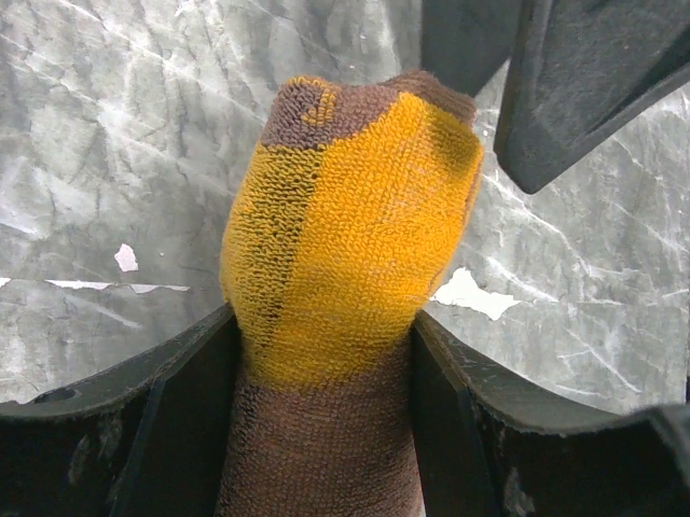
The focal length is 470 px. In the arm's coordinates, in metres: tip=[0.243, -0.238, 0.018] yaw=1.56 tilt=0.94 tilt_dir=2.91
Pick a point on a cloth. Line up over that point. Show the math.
Cloth: pixel (358, 191)
Going straight down, the gripper lands at: (323, 315)
Gap right in the picture ≈ -0.003 m
Gap up in the picture ≈ 0.033 m
Picture right, in the arm's axes = (cos(yaw), sin(yaw)) = (cos(1.56), sin(1.56)) = (0.011, 1.000)
Picture up, in the arm's axes = (-sin(yaw), cos(yaw)) = (-1.000, 0.011)
Move = gap right × picture right + gap up × picture up = -0.003 × (0.011, 1.000) + 0.033 × (-1.000, 0.011) = (-0.033, -0.003) m
Target = tip + move = (0.243, -0.238) + (-0.033, -0.003) = (0.210, -0.241) m
Distance to move = √((-0.033)² + (-0.003)²) = 0.033 m
Lined up before the move (within 0.02 m)? 0.033 ≥ 0.02, so no
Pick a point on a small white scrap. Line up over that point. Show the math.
Small white scrap: pixel (126, 259)
Going straight down, the gripper lands at: (323, 315)
Gap right in the picture ≈ -0.061 m
Gap up in the picture ≈ 0.018 m
Picture right, in the arm's axes = (cos(yaw), sin(yaw)) = (cos(1.56), sin(1.56)) = (0.011, 1.000)
Picture up, in the arm's axes = (-sin(yaw), cos(yaw)) = (-1.000, 0.011)
Move = gap right × picture right + gap up × picture up = -0.061 × (0.011, 1.000) + 0.018 × (-1.000, 0.011) = (-0.019, -0.061) m
Target = tip + move = (0.243, -0.238) + (-0.019, -0.061) = (0.224, -0.299) m
Distance to move = √((-0.019)² + (-0.061)²) = 0.064 m
Lined up before the move (within 0.02 m)? 0.064 ≥ 0.02, so no
